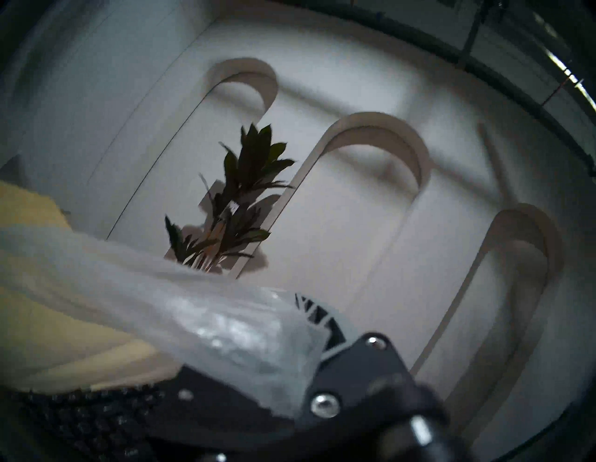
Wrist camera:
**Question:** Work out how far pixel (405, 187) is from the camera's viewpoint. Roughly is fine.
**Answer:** 163 cm

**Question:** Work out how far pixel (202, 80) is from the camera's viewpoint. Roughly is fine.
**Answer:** 190 cm

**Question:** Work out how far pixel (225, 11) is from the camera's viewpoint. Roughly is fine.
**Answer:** 201 cm

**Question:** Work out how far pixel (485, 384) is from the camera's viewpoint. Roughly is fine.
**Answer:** 130 cm

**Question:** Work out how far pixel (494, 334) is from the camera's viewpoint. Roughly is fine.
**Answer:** 136 cm

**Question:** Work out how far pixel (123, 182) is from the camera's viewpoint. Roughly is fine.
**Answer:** 180 cm

